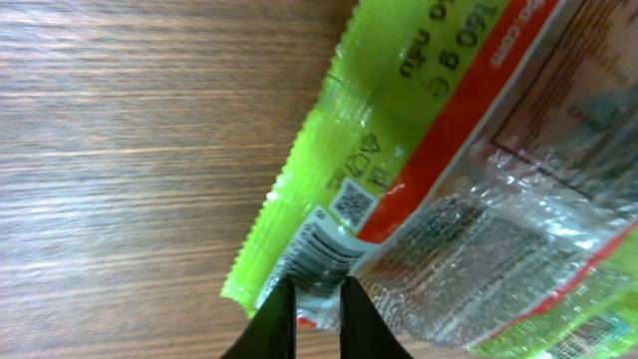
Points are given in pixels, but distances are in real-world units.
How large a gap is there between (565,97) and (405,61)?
0.044 m

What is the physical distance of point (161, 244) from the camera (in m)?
0.100

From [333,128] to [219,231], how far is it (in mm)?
50

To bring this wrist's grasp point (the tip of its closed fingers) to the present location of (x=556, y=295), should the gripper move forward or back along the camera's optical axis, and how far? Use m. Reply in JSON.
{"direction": "forward", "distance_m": 0.023}

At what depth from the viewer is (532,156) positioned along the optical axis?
3.48 inches

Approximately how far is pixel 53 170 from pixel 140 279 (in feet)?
0.140

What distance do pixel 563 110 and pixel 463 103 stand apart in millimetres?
29

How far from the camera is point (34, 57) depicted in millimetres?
70

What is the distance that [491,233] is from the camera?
10.2 cm

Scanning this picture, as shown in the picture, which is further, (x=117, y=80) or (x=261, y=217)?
(x=261, y=217)

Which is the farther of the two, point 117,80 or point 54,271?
point 54,271

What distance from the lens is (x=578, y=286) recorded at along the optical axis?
0.381 ft

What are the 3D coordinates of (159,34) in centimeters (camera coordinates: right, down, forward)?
(-3.7, -3.3, 7.3)

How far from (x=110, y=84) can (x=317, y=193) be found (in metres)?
0.057

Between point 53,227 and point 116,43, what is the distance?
0.056 meters

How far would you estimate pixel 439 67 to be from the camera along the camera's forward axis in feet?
0.247

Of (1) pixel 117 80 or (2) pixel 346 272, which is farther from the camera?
(2) pixel 346 272

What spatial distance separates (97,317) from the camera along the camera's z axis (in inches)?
4.29

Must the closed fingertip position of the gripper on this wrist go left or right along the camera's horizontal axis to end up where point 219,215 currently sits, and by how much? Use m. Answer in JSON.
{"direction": "left", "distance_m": 0.030}

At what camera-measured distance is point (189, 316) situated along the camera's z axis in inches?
4.61

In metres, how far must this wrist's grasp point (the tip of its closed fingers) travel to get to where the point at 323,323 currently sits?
0.022

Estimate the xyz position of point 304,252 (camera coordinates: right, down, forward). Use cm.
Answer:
(-0.5, 2.1, 9.5)

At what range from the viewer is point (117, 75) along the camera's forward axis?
0.247 feet

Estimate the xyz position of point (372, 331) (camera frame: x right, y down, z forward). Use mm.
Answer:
(10, 30, 63)

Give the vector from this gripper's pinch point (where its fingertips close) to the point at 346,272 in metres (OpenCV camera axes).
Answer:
(0.009, -0.006, 0.003)
